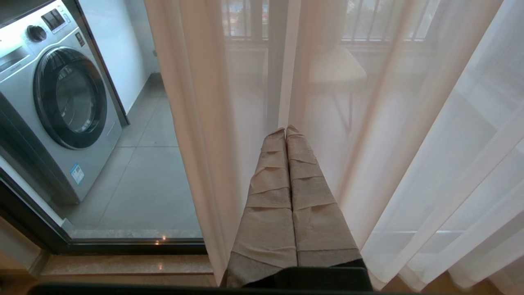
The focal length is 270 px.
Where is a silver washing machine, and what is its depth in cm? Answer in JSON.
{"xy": [53, 89], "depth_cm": 106.6}
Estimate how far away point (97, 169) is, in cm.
138.4
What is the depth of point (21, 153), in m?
1.023
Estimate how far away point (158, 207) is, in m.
1.309
